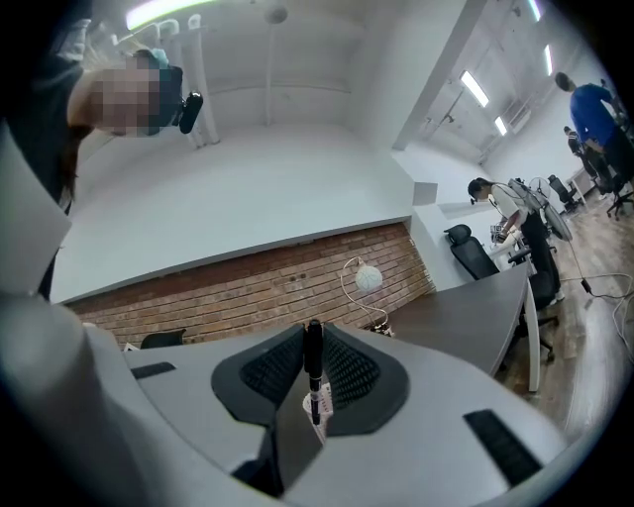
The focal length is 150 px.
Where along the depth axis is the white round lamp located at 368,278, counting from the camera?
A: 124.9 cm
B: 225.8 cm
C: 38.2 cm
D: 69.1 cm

D

